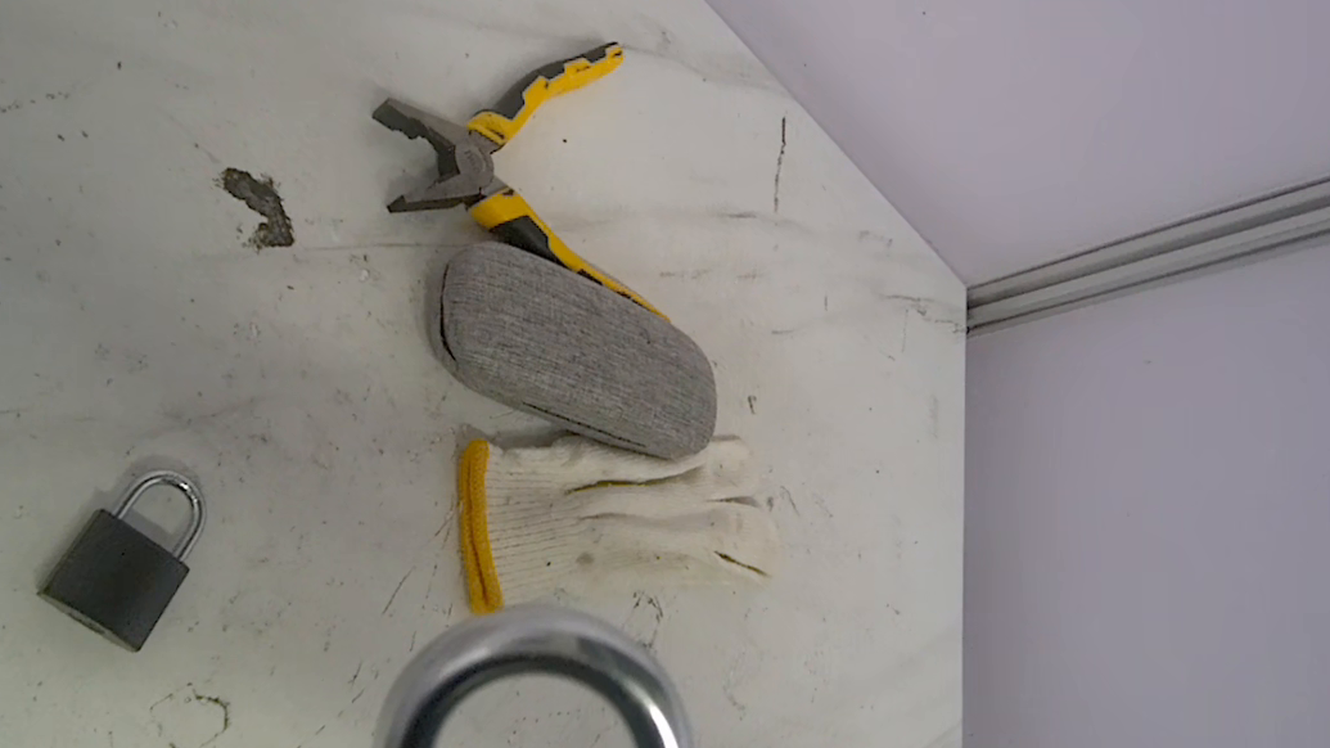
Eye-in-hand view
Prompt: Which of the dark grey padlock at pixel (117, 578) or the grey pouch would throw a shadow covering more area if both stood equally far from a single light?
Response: the grey pouch

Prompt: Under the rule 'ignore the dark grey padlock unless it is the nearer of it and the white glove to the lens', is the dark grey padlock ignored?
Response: no

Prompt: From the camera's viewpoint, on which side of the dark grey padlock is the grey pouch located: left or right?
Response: right

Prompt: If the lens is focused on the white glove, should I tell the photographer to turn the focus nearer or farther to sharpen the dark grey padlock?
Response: nearer

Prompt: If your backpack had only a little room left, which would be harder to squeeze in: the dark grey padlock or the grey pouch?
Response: the grey pouch

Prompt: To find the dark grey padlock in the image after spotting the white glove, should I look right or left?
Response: left

